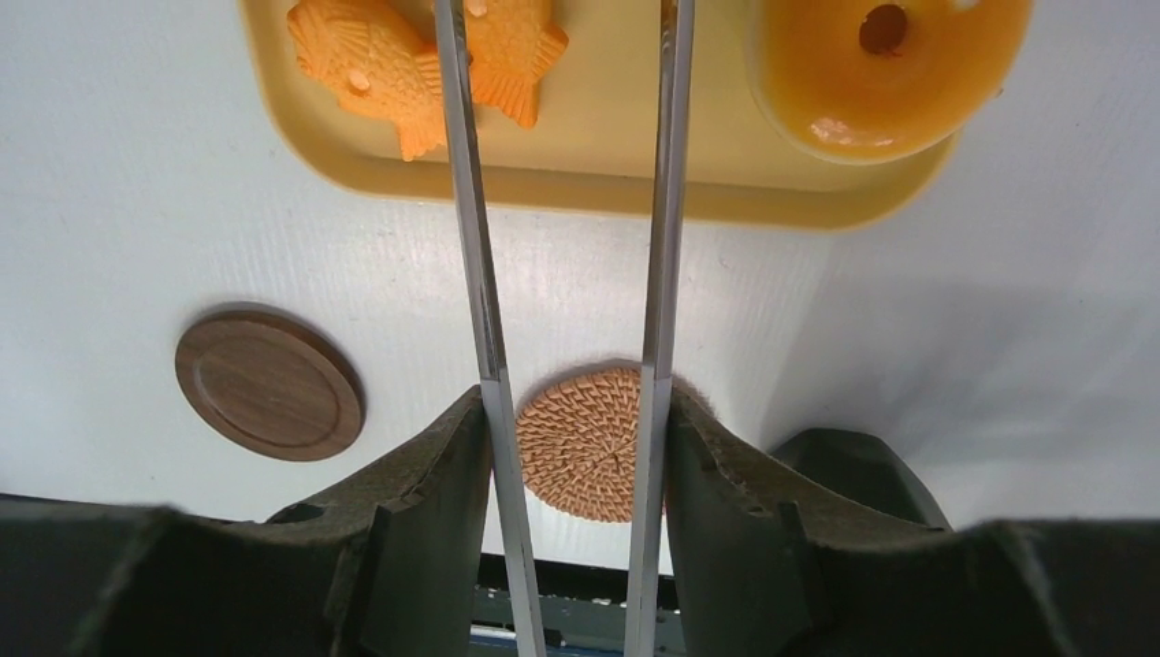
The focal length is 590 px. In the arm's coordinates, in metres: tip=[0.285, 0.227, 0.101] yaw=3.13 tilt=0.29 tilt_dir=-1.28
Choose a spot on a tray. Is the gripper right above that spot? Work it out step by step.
Tray: at (569, 164)
Going straight down, the gripper lands at: (600, 236)
Gap right in the image ≈ -0.011 m
Gap up in the image ≈ 0.028 m
Image right, in the arm's axes = (cos(yaw), sin(yaw)) = (cos(3.13), sin(3.13)) = (-1.000, 0.012)
Image up, in the arm's axes = (-sin(yaw), cos(yaw)) = (-0.012, -1.000)
Move = gap right × image right + gap up × image up = -0.011 × (-1.000, 0.012) + 0.028 × (-0.012, -1.000) = (0.011, -0.028) m
Target = tip + move = (0.285, 0.227) + (0.011, -0.028) = (0.296, 0.199) m
Distance to move = √(0.011² + (-0.028)²) = 0.030 m
Lined up (within 0.02 m)? 0.030 ≥ 0.02, so no
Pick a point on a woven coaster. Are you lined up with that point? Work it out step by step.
Woven coaster: at (577, 420)
Going straight down, the gripper lands at: (600, 236)
Gap right in the image ≈ -0.008 m
Gap up in the image ≈ -0.089 m
Image right, in the arm's axes = (cos(yaw), sin(yaw)) = (cos(3.13), sin(3.13)) = (-1.000, 0.012)
Image up, in the arm's axes = (-sin(yaw), cos(yaw)) = (-0.012, -1.000)
Move = gap right × image right + gap up × image up = -0.008 × (-1.000, 0.012) + (-0.089) × (-0.012, -1.000) = (0.009, 0.089) m
Target = tip + move = (0.285, 0.227) + (0.009, 0.089) = (0.294, 0.316) m
Distance to move = √(0.009² + 0.089²) = 0.089 m
Lined up (within 0.02 m)? 0.089 ≥ 0.02, so no
